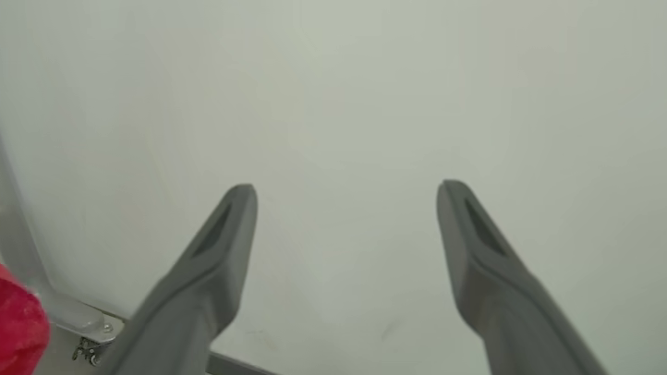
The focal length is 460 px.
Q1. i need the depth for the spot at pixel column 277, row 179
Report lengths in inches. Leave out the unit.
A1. 19.1

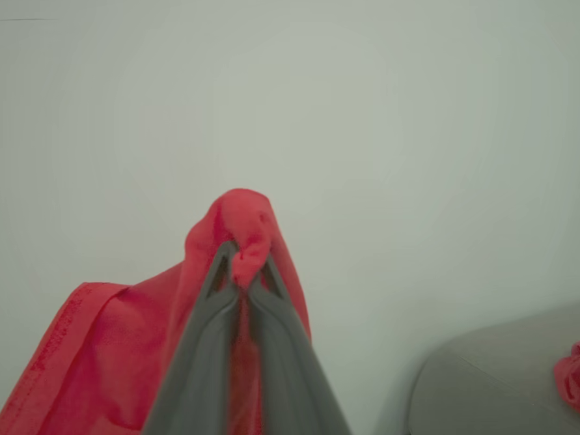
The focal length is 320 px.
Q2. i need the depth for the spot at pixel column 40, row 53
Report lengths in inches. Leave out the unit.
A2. 13.6

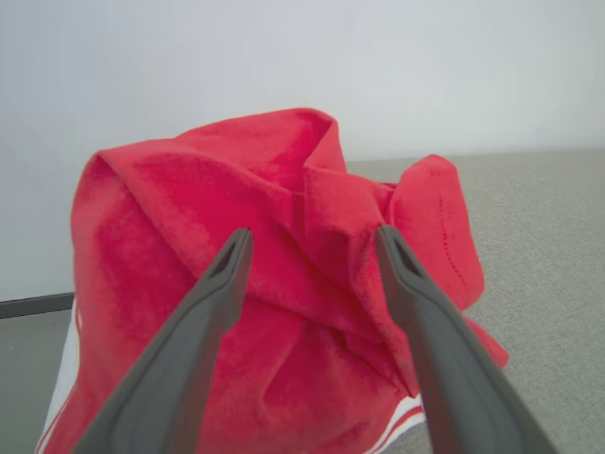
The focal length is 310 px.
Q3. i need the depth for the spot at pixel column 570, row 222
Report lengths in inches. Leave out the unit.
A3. 13.7

